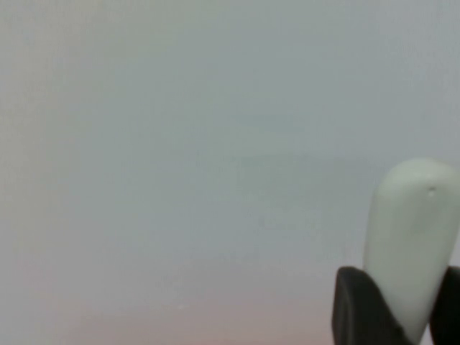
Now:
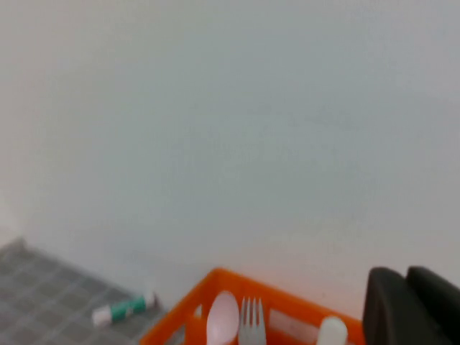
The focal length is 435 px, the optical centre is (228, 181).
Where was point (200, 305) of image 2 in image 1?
out of view
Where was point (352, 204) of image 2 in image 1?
[341, 228]
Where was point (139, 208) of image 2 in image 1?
[35, 296]
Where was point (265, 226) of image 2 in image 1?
[219, 287]
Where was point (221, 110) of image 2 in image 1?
[125, 124]
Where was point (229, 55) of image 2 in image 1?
[123, 37]
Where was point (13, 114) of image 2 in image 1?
out of view
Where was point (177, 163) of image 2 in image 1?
[78, 218]
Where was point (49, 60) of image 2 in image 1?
out of view
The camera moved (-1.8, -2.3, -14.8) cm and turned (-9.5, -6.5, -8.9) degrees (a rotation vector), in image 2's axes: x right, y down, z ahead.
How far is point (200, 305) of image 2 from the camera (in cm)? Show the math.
In image 1: out of view, so can't triangulate
Estimated depth ≈ 48.0 cm
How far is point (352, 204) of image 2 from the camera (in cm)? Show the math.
In image 1: (341, 228)
Lens distortion: small
Without the rotation = (341, 228) rotated by (9.5, 6.5, 8.9) degrees = (391, 178)
Parallax in x = 391 − 352 = 39 px
Pixels from centre = 391 − 228 = 163 px
Depth = (focal length × move right − pixels from centre × move ahead) / parallax = (435 × (-1.8) − 163 × (-14.8)) / 39 = (-783 − (-2412.4)) / 39 = 1629.4 / 39 = 41.8 cm
